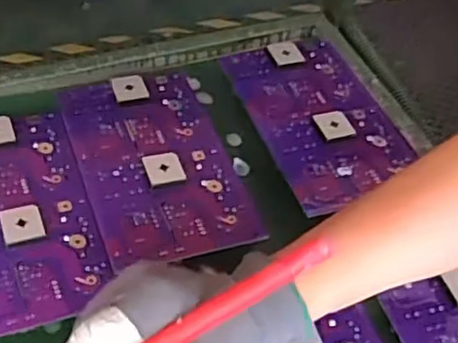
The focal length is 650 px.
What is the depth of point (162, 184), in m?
0.544
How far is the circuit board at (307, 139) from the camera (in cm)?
59.9
